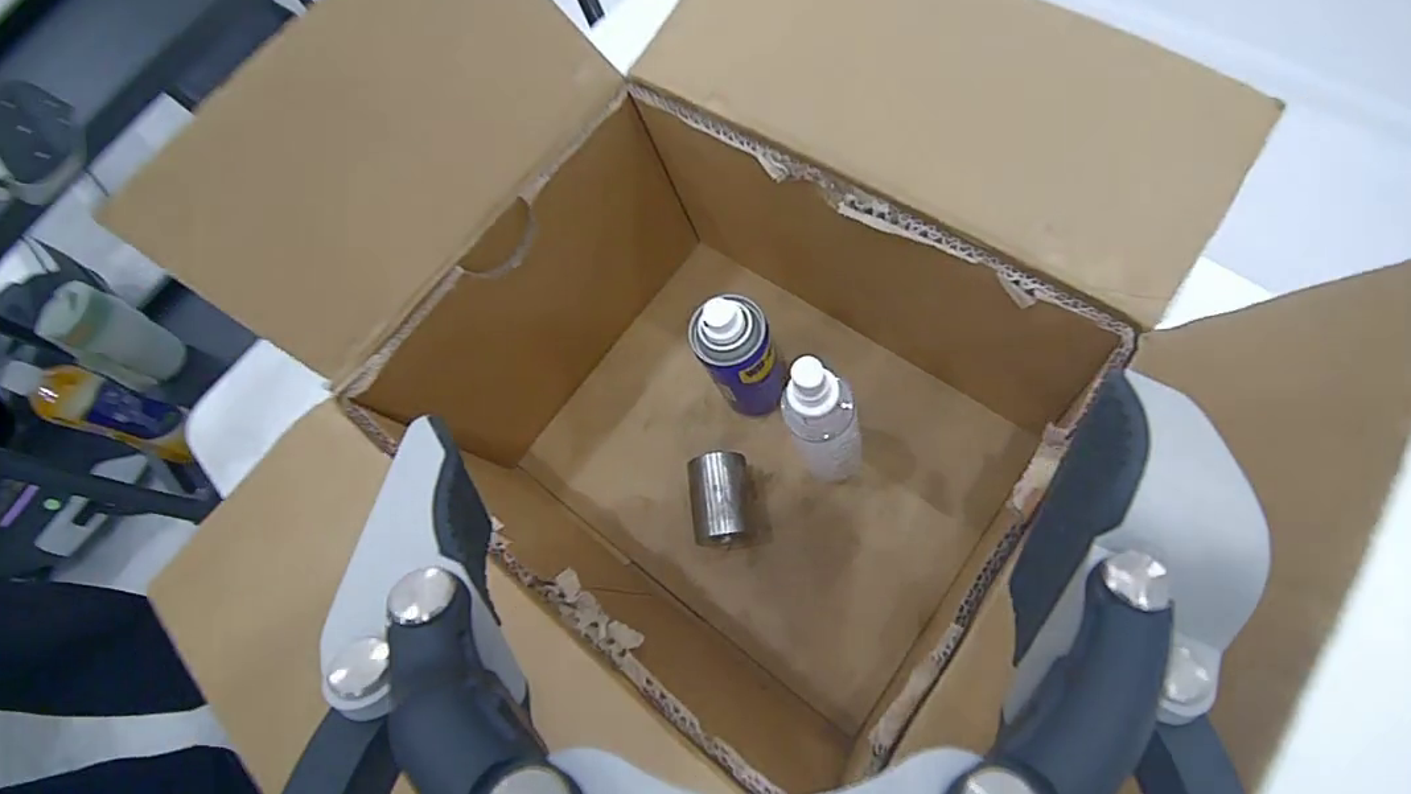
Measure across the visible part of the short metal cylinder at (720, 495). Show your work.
Real span ≈ 5.6 cm
Opposite edges: (717, 450), (725, 546)
Span in the image = √((725 - 717)² + (546 - 450)²) = 96 px
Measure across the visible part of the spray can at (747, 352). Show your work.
Real span ≈ 4.0 cm
Opposite edges: (708, 372), (772, 340)
Span in the image = √((772 - 708)² + (372 - 340)²) = 72 px
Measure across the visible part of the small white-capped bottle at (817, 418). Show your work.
Real span ≈ 3.5 cm
Opposite edges: (786, 425), (856, 411)
Span in the image = √((856 - 786)² + (425 - 411)²) = 71 px
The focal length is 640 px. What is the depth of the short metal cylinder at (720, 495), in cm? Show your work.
Depth = focal length × real span / span in the image = 640 × 5.6 / 96 = 37.3 cm
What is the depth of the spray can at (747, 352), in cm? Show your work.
Depth = focal length × real span / span in the image = 640 × 4.0 / 72 = 35.6 cm
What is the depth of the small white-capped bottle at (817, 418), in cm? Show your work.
Depth = focal length × real span / span in the image = 640 × 3.5 / 71 = 31.5 cm
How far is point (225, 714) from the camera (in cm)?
23.7
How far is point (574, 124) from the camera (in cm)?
35.1
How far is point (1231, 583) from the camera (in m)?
0.077
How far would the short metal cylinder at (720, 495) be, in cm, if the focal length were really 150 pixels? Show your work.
Depth = focal length × real span / span in the image = 150 × 5.6 / 96 = 8.8 cm
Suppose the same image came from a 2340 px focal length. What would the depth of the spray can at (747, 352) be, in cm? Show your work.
Depth = focal length × real span / span in the image = 2340 × 4.0 / 72 = 130.0 cm
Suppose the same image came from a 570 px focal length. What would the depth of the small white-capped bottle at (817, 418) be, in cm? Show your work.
Depth = focal length × real span / span in the image = 570 × 3.5 / 71 = 28.1 cm
